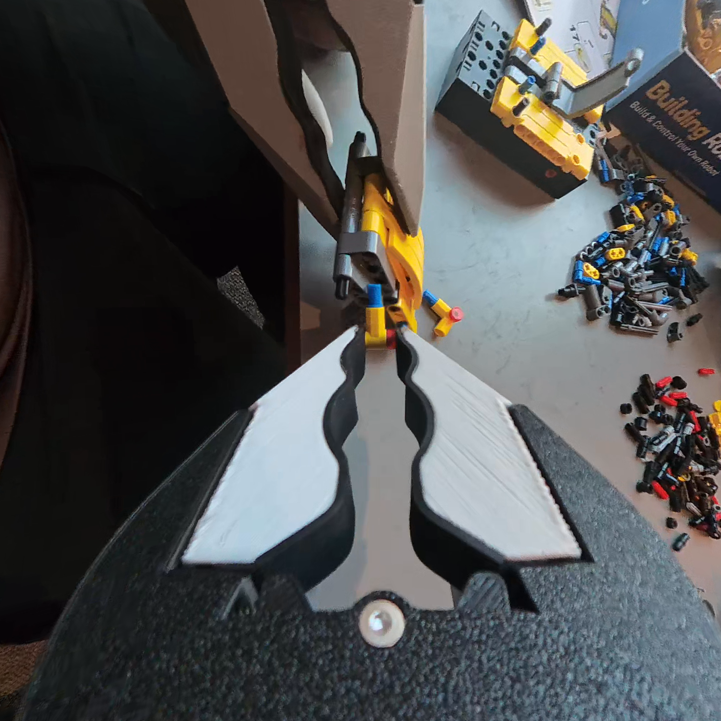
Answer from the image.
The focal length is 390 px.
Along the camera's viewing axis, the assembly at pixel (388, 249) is 143 millimetres out.
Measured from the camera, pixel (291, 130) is 136 millimetres away.
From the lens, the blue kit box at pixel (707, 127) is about 280 millimetres away.
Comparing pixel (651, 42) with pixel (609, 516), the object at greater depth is pixel (651, 42).
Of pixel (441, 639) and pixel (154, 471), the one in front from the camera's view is pixel (441, 639).
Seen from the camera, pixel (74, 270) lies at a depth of 243 millimetres.
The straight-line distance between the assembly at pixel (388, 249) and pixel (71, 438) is 204 millimetres.
